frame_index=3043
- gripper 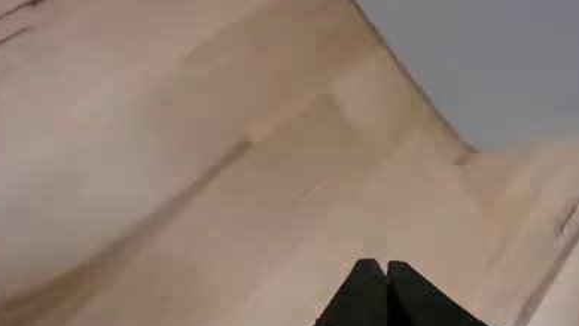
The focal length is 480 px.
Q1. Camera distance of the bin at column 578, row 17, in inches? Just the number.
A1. 6.7

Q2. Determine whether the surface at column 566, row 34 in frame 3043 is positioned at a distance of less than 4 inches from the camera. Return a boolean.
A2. False

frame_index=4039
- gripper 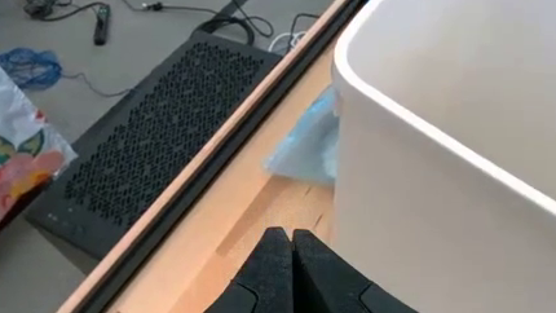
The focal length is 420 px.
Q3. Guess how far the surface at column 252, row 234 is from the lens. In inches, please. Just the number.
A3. 17.8

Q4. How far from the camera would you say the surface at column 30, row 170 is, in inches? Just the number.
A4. 47.1

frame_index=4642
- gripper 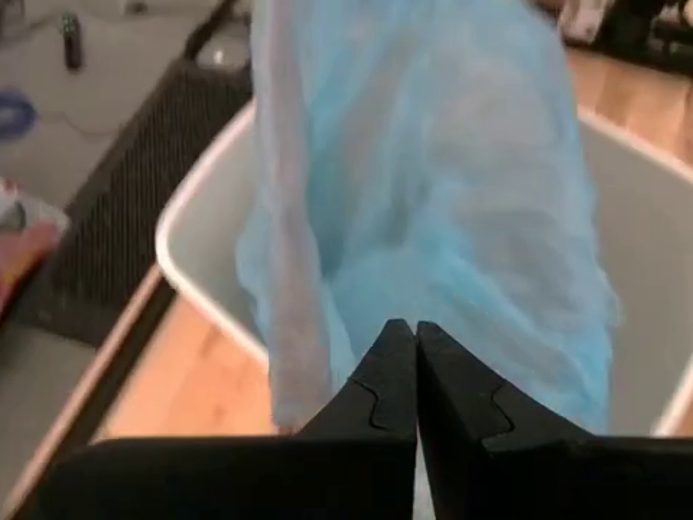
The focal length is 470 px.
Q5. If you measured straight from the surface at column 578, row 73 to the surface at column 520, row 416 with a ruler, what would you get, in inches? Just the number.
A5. 25.2

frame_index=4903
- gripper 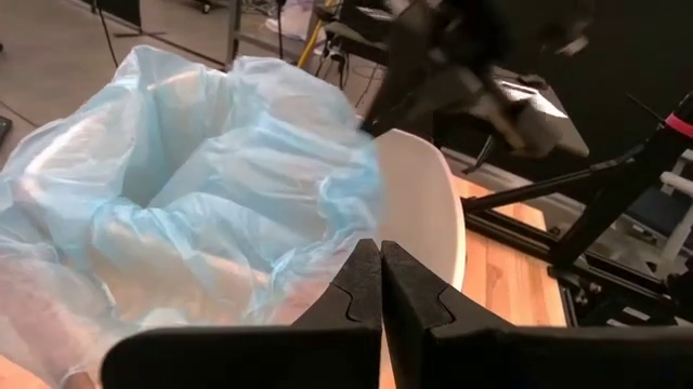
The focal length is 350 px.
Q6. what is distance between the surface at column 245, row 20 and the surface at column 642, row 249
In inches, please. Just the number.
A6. 121.3

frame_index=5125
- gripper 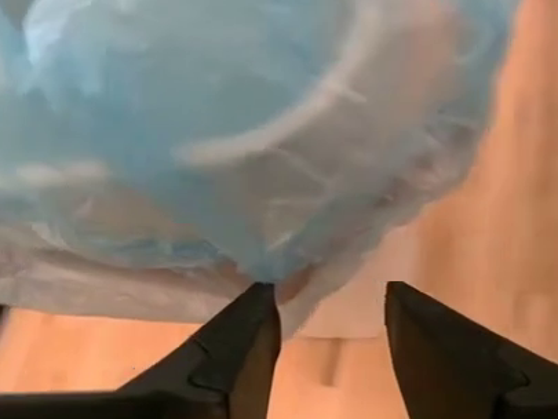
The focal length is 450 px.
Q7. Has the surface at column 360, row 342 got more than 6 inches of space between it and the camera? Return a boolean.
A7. True

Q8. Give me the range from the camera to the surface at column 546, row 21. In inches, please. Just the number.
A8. 15.9

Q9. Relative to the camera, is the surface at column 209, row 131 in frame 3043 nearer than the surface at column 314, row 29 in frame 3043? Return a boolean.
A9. True

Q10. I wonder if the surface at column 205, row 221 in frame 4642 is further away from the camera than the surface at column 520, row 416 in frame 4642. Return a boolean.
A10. True

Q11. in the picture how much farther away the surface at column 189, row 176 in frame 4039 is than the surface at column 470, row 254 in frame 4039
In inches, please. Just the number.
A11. 11.6

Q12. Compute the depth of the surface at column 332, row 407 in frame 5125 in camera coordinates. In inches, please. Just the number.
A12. 12.8

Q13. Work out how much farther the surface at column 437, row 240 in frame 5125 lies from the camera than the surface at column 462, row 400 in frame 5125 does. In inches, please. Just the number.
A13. 11.2

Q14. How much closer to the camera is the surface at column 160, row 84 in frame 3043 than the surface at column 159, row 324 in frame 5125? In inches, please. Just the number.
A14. 8.6

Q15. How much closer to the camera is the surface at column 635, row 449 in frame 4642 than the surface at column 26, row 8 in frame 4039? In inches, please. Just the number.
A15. 82.8

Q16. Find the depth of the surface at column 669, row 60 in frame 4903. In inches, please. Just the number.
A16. 66.6

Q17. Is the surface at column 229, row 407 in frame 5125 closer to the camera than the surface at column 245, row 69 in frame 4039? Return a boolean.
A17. True

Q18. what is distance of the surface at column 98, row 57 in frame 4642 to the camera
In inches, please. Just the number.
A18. 73.9

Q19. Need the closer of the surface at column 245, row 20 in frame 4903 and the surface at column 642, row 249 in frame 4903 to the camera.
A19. surface at column 642, row 249 in frame 4903

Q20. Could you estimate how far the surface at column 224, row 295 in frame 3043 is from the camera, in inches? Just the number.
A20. 7.3

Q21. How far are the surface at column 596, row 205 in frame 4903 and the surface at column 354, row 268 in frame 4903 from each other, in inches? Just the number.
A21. 25.4

